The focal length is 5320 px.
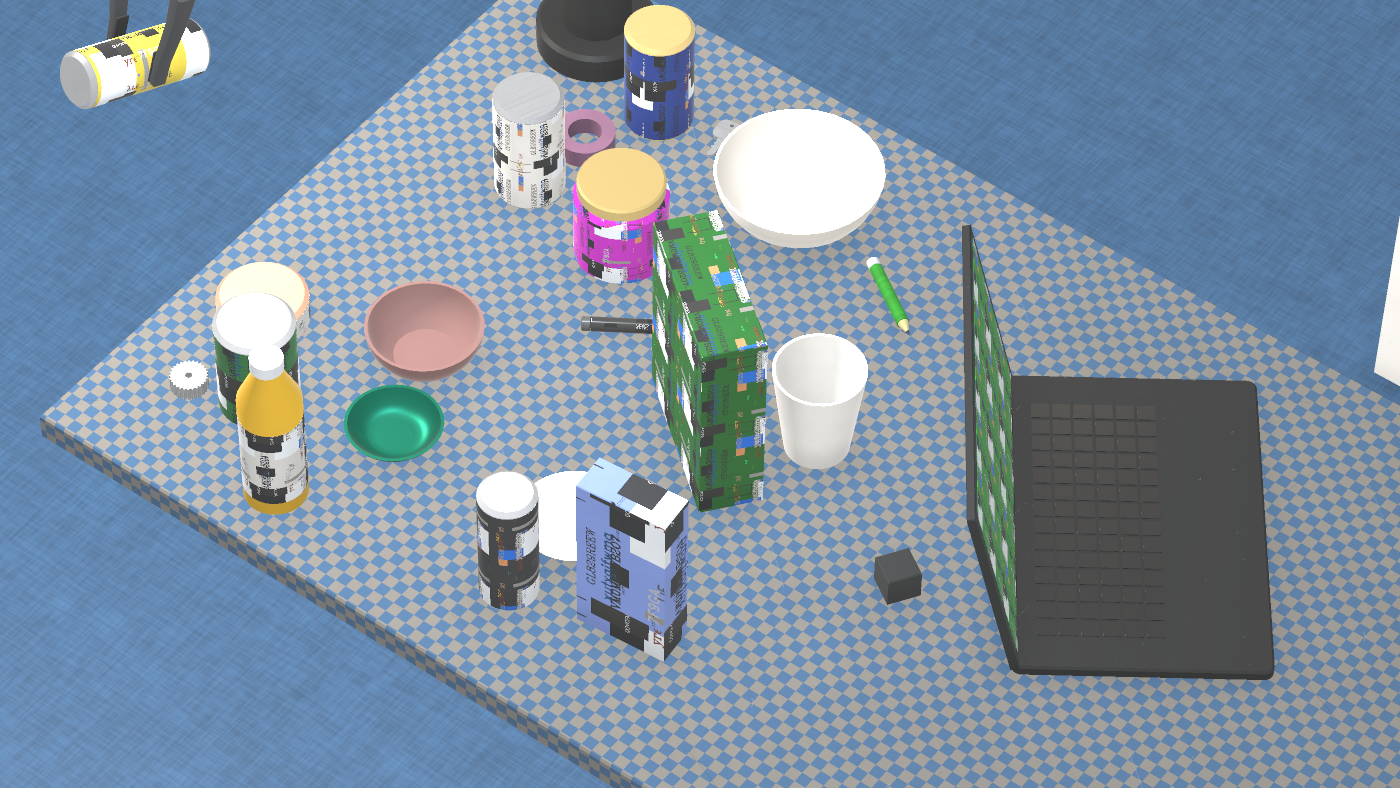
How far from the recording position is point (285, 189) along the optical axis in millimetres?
6226

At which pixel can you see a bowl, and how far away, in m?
[424, 330], 4.824 m

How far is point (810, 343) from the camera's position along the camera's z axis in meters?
4.702

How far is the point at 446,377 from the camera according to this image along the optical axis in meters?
4.767

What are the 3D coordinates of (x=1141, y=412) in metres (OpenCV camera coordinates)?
(0.395, 0.017, 4.759)

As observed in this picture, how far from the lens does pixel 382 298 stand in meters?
4.800

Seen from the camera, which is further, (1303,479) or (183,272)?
(183,272)

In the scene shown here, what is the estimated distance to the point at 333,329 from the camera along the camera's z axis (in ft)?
15.845

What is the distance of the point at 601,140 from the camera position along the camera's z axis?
4.961m

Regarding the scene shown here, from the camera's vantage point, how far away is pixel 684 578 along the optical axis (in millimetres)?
4542

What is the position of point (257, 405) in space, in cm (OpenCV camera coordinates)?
(-38.2, 1.0, 458.7)

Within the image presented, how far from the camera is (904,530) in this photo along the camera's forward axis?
468.4 centimetres

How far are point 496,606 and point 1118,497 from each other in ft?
1.837

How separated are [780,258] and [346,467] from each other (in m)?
0.464

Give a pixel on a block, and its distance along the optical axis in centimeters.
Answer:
(897, 576), 461.0 centimeters

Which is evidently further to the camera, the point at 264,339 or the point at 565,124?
the point at 565,124

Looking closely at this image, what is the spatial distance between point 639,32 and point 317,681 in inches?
44.14

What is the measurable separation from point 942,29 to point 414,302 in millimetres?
1719

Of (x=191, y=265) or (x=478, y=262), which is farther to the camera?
(x=191, y=265)
